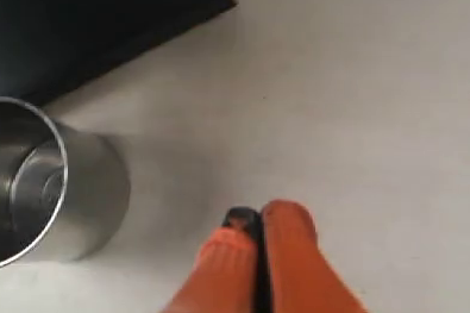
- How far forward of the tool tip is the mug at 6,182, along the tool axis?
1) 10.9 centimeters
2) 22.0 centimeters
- 2
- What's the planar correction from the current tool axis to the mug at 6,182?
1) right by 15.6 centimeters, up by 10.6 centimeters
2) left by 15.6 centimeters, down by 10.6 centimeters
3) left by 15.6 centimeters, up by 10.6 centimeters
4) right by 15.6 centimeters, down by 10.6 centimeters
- 2
